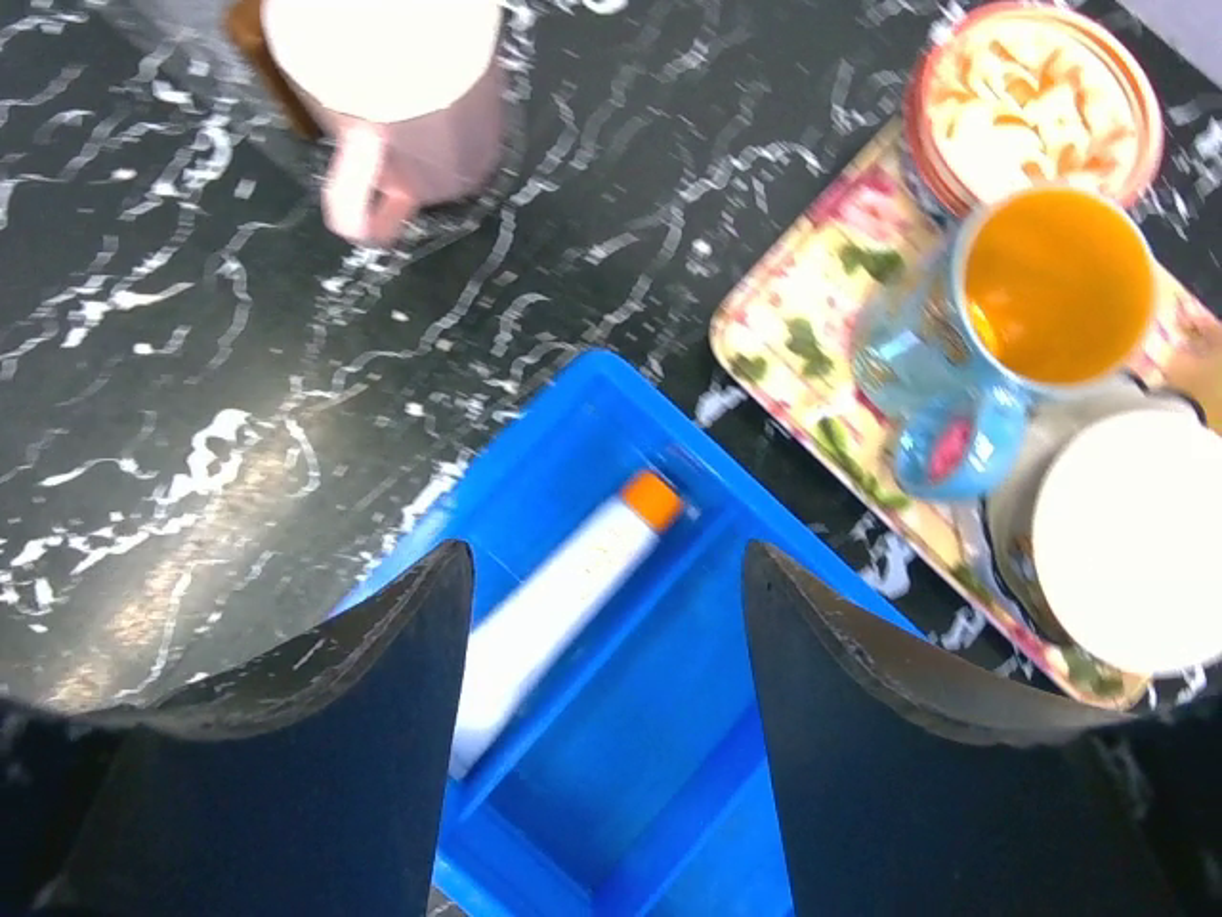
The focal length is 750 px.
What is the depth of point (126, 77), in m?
0.38
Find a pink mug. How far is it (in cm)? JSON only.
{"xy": [401, 77], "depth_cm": 27.4}
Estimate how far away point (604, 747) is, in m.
0.37
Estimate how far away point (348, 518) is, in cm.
37.1
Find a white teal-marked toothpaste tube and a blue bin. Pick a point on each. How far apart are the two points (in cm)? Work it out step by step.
White teal-marked toothpaste tube: pixel (516, 644), depth ~ 34.6 cm
Blue bin: pixel (621, 797), depth ~ 36.8 cm
Difference in the image plane ~ 9.4 cm
Depth difference = 36.8 - 34.6 = 2.2 cm
Total distance = sqrt(difference in the image plane**2 + depth difference**2) = sqrt(9.4**2 + 2.2**2) = 9.7 cm
